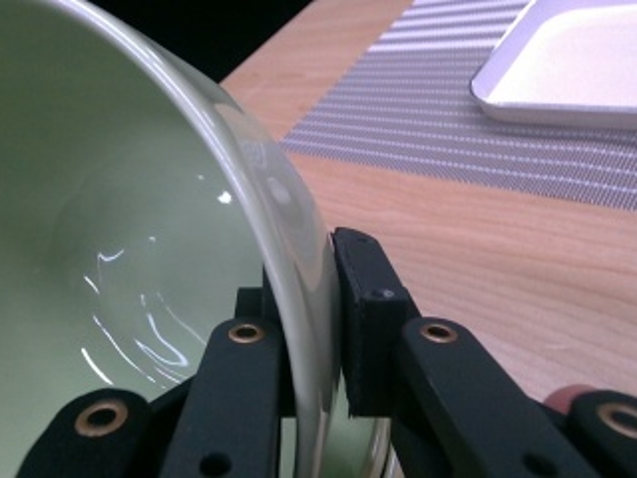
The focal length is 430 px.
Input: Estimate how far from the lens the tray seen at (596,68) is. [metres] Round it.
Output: 0.29
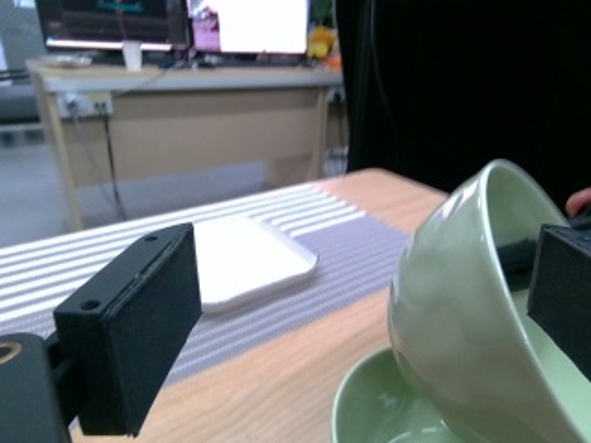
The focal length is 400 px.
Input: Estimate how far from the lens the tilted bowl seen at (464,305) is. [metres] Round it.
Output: 0.13
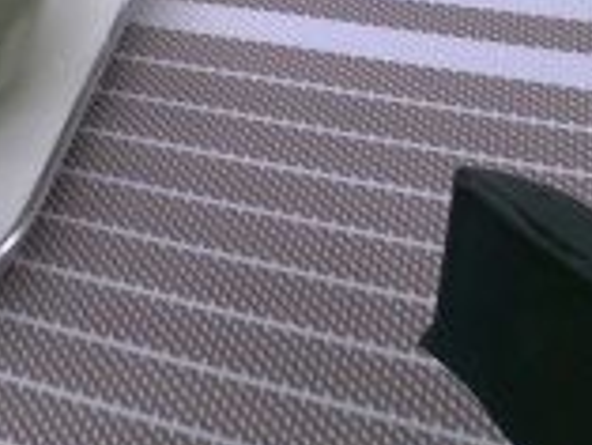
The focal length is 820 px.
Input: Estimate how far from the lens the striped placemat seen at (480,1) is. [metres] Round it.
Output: 0.22
